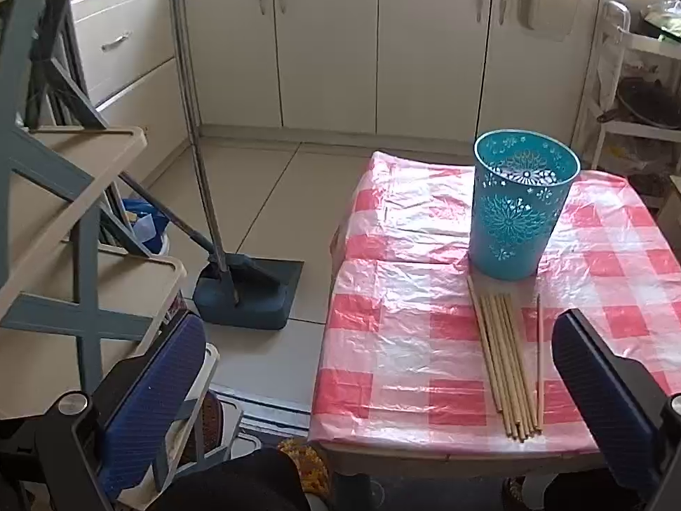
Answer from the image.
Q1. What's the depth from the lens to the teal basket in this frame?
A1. 45.5 cm

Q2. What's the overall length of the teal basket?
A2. 19.3 cm

